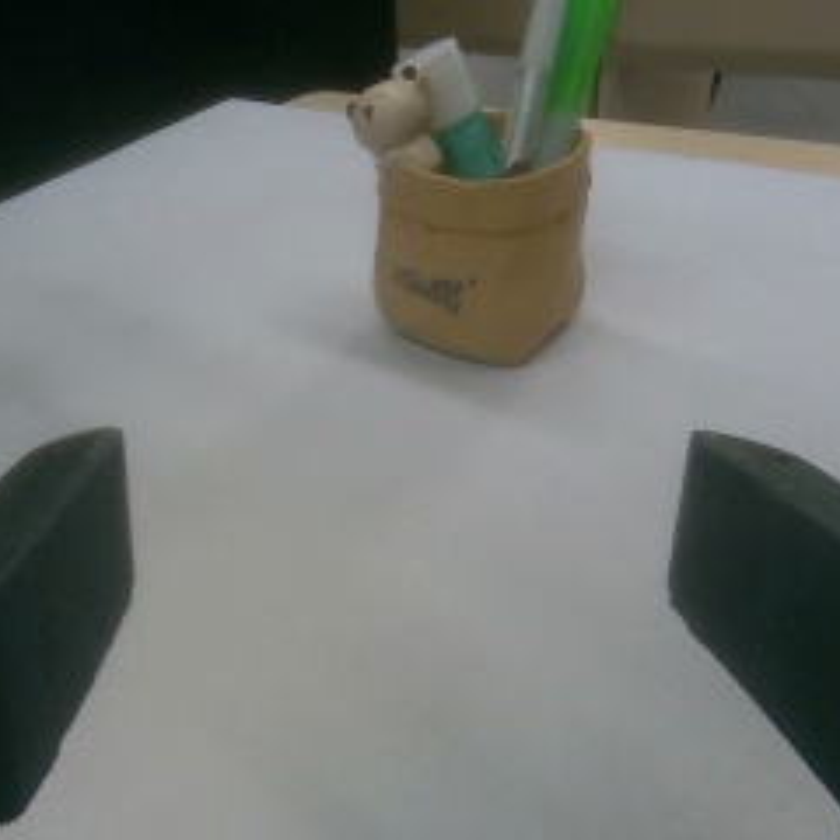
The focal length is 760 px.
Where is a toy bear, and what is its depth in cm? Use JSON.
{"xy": [386, 113], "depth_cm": 26.6}
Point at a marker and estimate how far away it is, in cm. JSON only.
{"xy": [519, 148], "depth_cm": 26.9}
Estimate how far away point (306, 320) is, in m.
0.350
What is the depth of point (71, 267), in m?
0.432
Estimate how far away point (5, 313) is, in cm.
40.1
